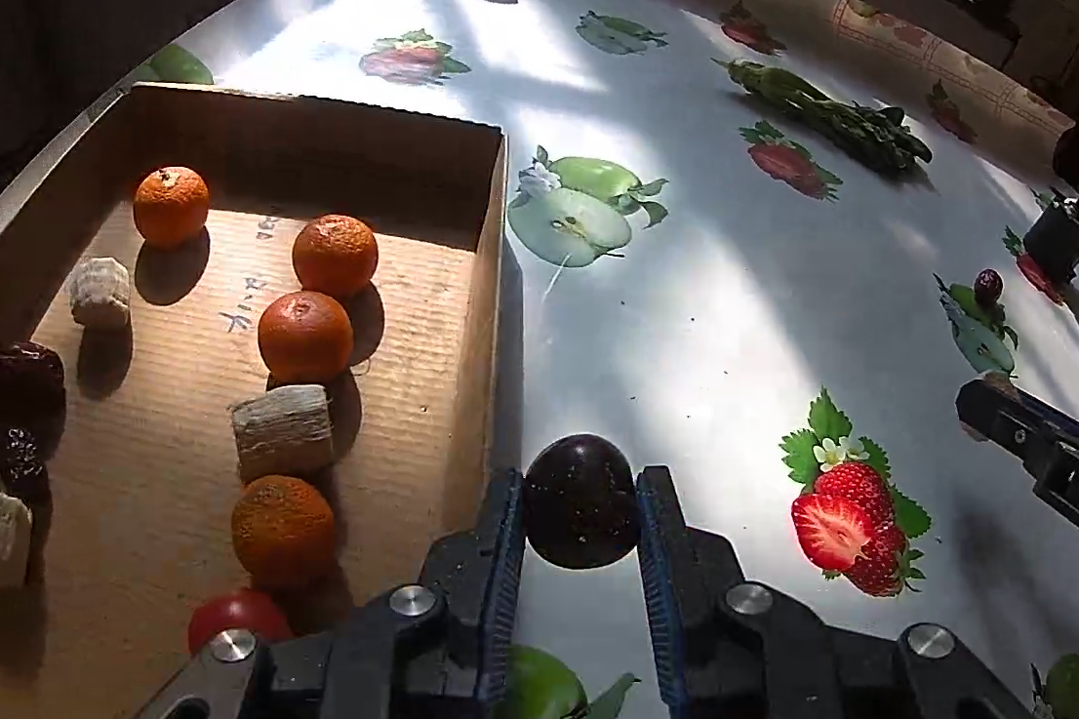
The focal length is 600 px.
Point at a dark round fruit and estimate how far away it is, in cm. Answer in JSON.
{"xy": [580, 499], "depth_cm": 11.4}
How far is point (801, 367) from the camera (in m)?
0.26
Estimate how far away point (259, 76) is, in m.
0.31
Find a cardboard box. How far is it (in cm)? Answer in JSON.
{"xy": [277, 161], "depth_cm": 25.3}
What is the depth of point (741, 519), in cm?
20.5
